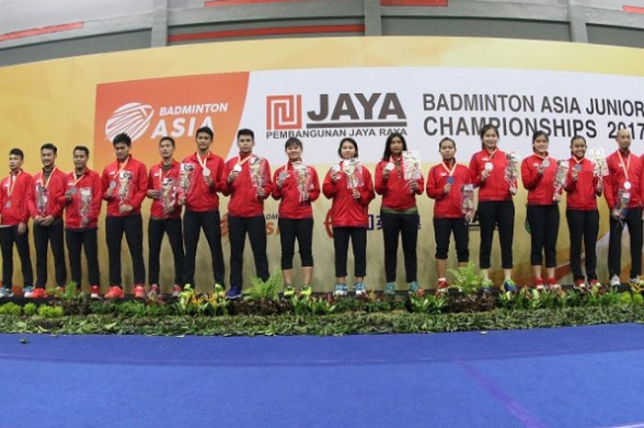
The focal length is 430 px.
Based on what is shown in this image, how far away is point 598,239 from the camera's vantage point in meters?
5.29

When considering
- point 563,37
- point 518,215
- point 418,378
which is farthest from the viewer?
point 563,37

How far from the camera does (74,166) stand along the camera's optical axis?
547cm

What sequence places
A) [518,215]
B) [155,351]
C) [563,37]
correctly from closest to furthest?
1. [155,351]
2. [518,215]
3. [563,37]

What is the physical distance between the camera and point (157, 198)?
180 inches

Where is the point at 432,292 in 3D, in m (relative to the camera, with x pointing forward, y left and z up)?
(4.86, -1.25, -0.88)

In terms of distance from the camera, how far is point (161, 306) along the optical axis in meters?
3.90

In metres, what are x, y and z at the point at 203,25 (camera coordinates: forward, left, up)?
(8.37, 2.30, 3.66)

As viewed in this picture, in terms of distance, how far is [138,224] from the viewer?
4582mm

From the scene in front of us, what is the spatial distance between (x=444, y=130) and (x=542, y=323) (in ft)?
8.49

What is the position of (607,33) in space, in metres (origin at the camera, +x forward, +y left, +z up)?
(8.66, -5.74, 3.63)

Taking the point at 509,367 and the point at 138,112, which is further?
the point at 138,112

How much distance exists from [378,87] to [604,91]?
289 cm

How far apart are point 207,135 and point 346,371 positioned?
3.12m

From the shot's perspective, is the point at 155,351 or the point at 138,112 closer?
the point at 155,351

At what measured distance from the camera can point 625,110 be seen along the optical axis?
17.9 ft

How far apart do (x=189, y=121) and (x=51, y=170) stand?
1.64m

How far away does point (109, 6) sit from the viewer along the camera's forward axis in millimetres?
8672

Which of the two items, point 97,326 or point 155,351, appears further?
point 97,326

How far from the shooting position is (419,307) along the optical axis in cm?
377

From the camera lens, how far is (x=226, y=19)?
822cm

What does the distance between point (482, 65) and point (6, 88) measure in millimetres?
6303

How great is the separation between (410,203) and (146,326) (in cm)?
269
